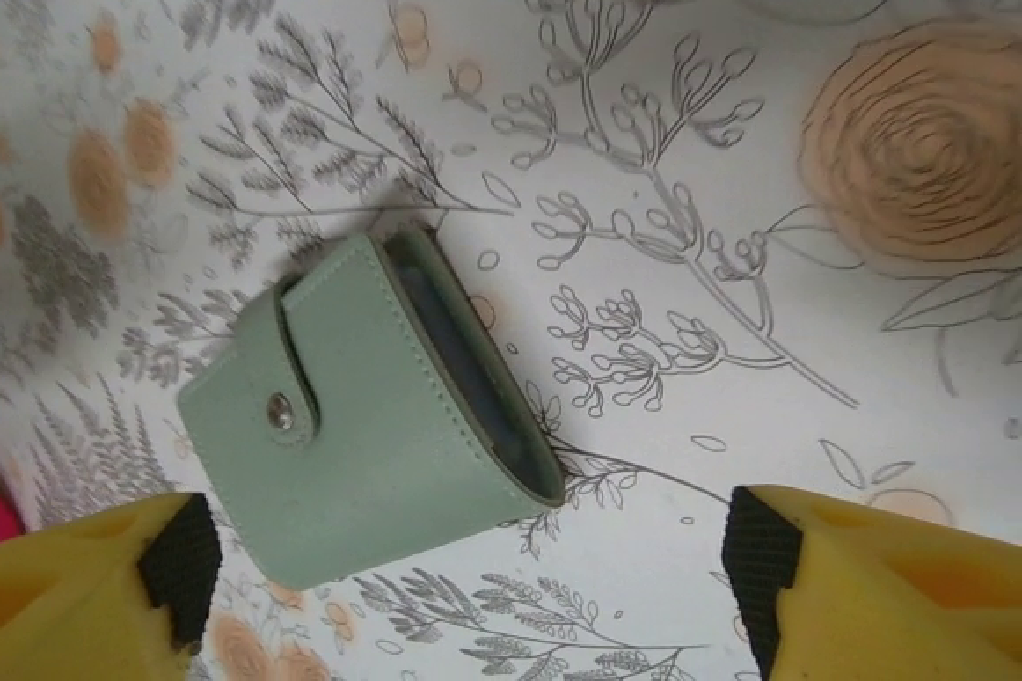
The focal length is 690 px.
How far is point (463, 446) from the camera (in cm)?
15.1
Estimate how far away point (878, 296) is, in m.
0.116
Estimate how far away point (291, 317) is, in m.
0.178
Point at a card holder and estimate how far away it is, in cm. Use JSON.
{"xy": [366, 435], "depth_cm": 16.6}
